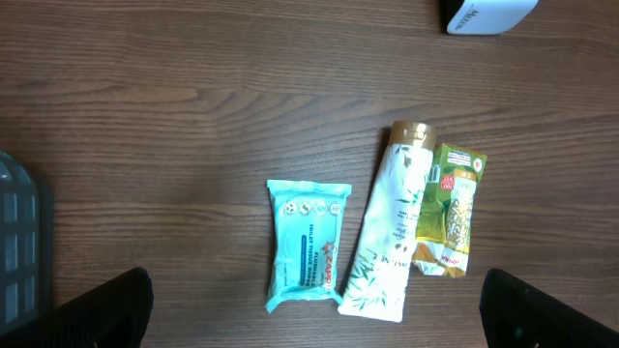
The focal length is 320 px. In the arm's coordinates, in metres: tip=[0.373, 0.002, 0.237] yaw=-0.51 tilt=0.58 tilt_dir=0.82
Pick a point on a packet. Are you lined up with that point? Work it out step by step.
Packet: at (308, 203)
Where the gripper would land: (275, 231)
Offset right in the picture ≈ 0.031 m
Offset up in the picture ≈ 0.028 m
Picture right, in the arm's axes = (cos(yaw), sin(yaw)) = (cos(-0.51), sin(-0.51)) = (0.873, -0.488)
Picture up, in the arm's axes = (-sin(yaw), cos(yaw)) = (0.488, 0.873)
Move = offset right × picture right + offset up × picture up = 0.031 × (0.873, -0.488) + 0.028 × (0.488, 0.873) = (0.041, 0.009) m
New position = tip + move = (0.373, 0.002) + (0.041, 0.009) = (0.414, 0.011) m
Length of the move = √(0.041² + 0.009²) = 0.042 m
Lined up (within 0.02 m)? 0.042 ≥ 0.02, so no
